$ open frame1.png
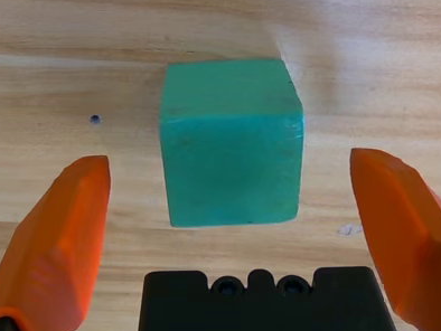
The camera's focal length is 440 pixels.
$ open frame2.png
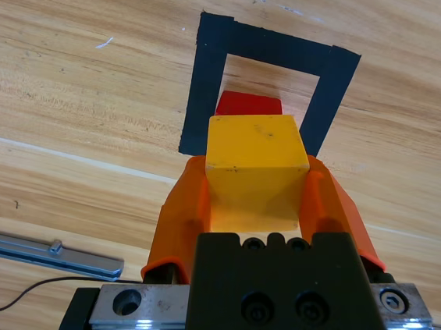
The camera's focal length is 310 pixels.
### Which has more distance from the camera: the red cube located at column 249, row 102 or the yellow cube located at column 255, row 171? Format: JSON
{"answer": "red cube"}

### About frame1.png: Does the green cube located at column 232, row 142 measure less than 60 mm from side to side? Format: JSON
{"answer": true}

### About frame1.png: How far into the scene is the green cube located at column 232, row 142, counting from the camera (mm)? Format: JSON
{"answer_mm": 123}

